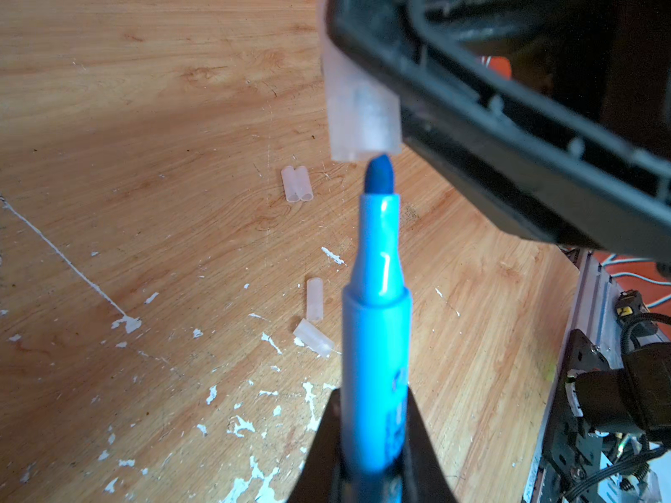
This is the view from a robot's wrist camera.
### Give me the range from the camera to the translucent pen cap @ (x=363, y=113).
55 mm

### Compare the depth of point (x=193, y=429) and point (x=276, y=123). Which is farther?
Point (x=276, y=123)

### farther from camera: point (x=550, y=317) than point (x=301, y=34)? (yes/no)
No

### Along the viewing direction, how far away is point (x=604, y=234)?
53 mm

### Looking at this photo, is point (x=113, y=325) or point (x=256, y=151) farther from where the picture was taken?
Point (x=256, y=151)

